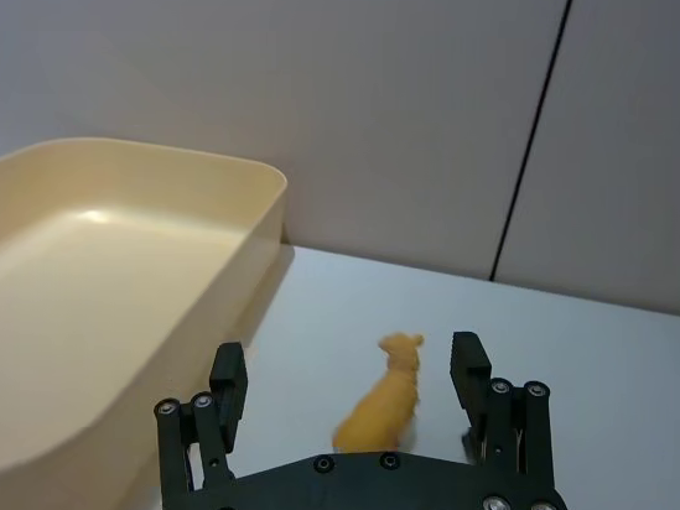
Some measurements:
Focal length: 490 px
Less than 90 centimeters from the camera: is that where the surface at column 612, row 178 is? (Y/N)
Y

